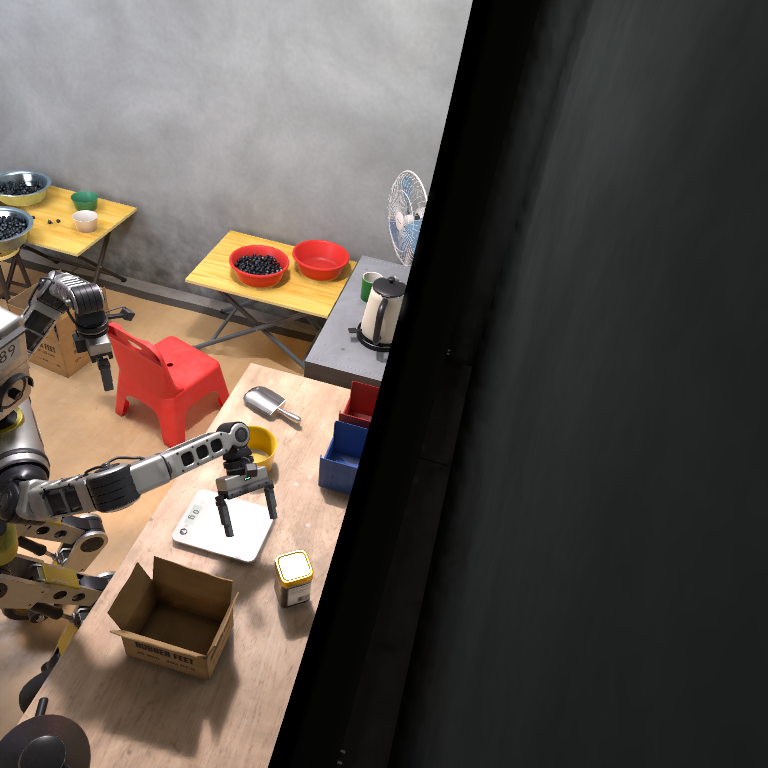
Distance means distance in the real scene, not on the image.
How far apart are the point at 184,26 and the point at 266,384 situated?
73.58 inches

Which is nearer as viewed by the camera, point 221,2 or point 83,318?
point 83,318

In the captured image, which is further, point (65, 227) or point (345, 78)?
point (65, 227)

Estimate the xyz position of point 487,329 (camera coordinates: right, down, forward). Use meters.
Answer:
(0.501, -0.264, 3.065)

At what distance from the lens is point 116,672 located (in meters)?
1.333

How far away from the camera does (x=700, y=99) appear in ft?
1.840

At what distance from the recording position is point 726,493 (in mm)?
329

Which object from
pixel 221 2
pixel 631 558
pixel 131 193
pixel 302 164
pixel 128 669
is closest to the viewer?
pixel 631 558

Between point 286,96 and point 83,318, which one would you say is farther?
point 286,96

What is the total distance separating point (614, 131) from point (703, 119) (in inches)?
18.17

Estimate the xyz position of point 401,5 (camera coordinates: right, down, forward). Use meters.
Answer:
(0.072, -1.549, 2.592)

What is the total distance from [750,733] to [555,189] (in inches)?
59.96

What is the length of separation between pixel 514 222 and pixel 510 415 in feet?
6.525

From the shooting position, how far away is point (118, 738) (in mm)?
1243

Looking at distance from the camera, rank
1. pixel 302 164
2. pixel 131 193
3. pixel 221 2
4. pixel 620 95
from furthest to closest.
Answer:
pixel 131 193
pixel 302 164
pixel 221 2
pixel 620 95

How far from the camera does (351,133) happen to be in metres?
2.975

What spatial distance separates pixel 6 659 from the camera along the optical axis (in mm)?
2147

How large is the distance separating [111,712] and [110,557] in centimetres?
130.9

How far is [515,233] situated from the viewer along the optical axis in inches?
112.71

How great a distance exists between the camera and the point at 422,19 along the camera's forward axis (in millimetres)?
2606

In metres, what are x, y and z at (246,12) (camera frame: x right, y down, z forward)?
(-0.597, -1.612, 2.747)

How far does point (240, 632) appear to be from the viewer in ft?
4.700

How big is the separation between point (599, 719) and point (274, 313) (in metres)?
3.501
